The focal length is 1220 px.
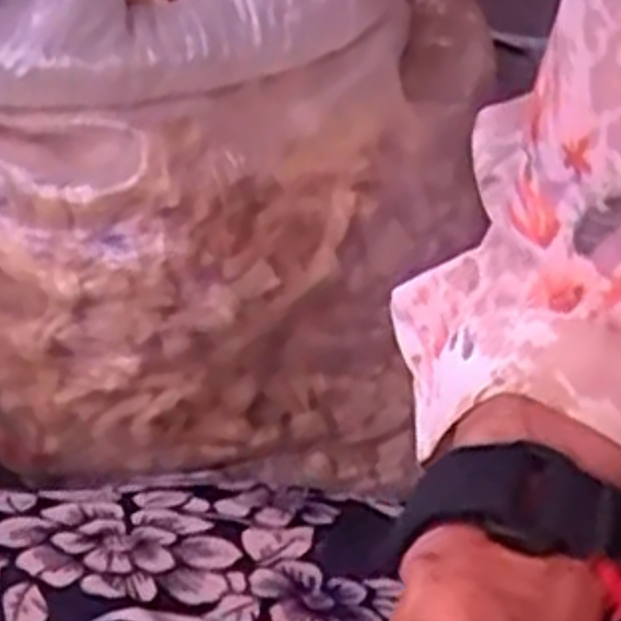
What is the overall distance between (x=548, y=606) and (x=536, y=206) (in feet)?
0.287

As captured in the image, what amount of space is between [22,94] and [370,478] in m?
0.301

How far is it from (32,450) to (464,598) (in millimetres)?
532

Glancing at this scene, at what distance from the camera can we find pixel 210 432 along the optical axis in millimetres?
699

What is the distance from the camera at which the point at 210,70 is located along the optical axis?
25.61 inches

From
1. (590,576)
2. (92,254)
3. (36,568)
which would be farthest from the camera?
(92,254)

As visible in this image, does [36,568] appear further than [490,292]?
Yes

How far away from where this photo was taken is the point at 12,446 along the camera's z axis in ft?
2.400

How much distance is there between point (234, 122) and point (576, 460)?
0.428 m

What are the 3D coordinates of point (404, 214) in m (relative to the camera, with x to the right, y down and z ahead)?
(0.052, -0.054, 0.690)

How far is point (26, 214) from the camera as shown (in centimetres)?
65.1

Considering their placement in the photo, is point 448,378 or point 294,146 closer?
point 448,378

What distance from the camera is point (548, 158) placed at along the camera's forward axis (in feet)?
0.871

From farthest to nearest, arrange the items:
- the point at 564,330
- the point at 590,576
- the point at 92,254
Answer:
the point at 92,254, the point at 564,330, the point at 590,576

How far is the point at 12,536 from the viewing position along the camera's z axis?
1.152ft

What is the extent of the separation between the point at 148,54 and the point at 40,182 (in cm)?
8.9

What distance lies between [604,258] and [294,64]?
17.79 inches

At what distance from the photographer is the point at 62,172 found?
0.658 metres

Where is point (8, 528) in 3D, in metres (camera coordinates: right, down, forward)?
(-0.088, 0.064, 0.354)

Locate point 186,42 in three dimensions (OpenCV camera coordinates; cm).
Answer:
(-6.5, -14.1, 64.4)

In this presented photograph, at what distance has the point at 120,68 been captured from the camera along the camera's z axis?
2.129ft

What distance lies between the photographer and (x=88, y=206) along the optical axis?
0.626 m

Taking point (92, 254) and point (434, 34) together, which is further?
point (434, 34)
